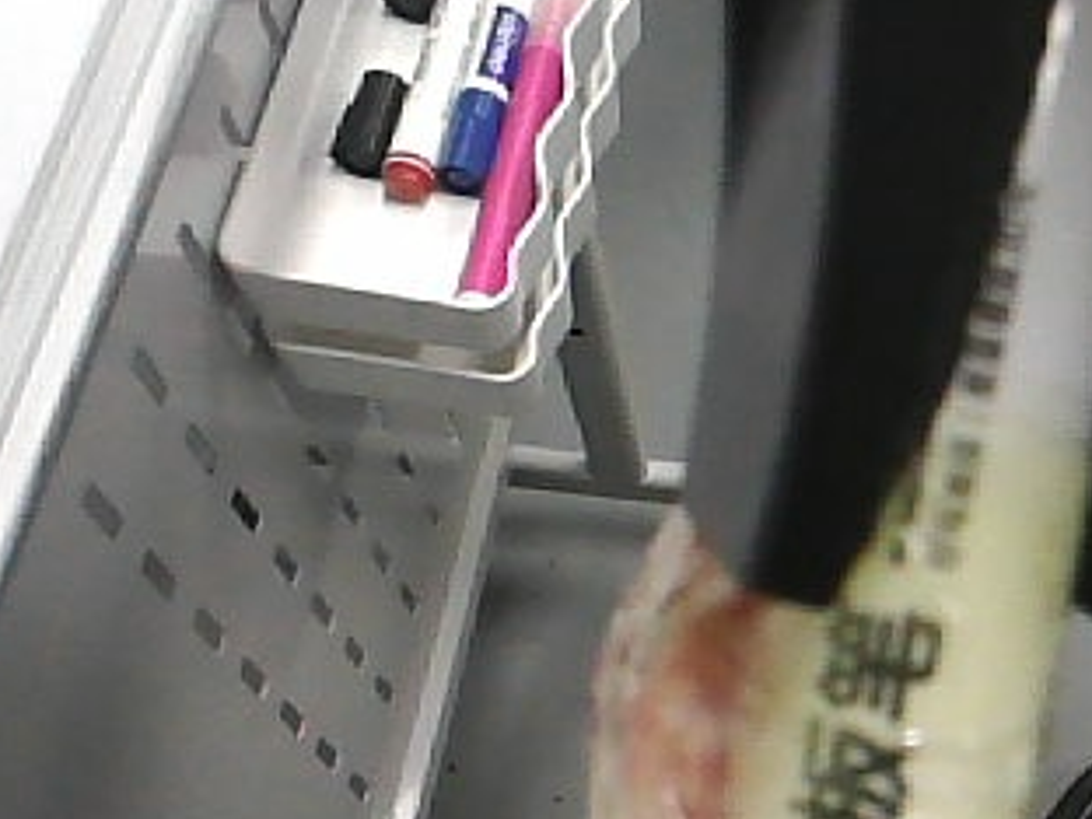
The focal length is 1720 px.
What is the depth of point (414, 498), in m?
0.706
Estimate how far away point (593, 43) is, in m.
0.563
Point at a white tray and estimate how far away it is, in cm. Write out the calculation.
Position in the image: (348, 271)
Edges: (288, 49), (611, 130)
Apparent size = √((611 − 288)² + (130 − 49)²) = 333 px
Real size ≈ 10.5 cm
Depth = focal length × real size / apparent size = 1720 × 10.5 / 333 = 54.2 cm
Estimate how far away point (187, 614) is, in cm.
50.3
